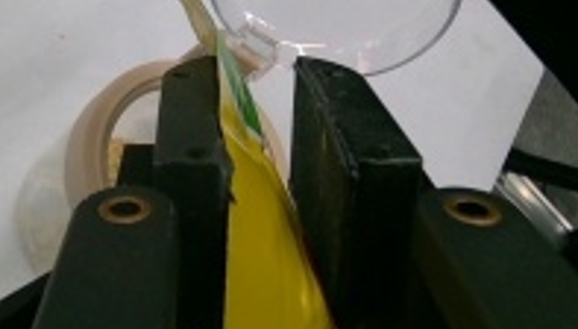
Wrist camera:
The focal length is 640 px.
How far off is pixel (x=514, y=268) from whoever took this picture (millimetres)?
Pixel (x=514, y=268) sits about 70 millimetres away.
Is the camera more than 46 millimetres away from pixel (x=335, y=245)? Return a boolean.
true
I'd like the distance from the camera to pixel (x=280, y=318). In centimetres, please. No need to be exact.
The depth is 8 centimetres.
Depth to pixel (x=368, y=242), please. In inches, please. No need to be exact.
It's roughly 3 inches from the lens.
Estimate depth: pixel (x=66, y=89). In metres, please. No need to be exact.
0.29 metres or so.
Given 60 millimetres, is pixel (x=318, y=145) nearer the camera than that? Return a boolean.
false
